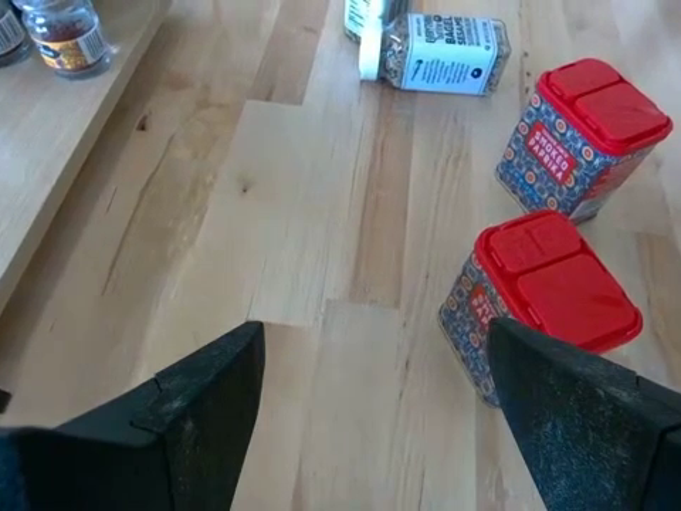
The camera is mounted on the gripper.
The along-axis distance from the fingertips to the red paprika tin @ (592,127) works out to 154 mm.
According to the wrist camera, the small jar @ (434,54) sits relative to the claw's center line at 82 mm up.
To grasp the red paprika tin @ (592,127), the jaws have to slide right.
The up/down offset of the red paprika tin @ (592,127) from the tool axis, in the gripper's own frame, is 39 mm up.
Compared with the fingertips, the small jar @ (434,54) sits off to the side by 66 mm right.
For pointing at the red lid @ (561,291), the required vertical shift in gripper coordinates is down.
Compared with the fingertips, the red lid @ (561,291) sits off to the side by 85 mm right.
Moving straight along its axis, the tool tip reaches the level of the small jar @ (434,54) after 271 mm.
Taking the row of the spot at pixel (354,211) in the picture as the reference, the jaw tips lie below it.
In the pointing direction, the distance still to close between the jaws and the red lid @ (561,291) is 77 mm.
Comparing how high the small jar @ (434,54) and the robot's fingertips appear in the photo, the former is higher.
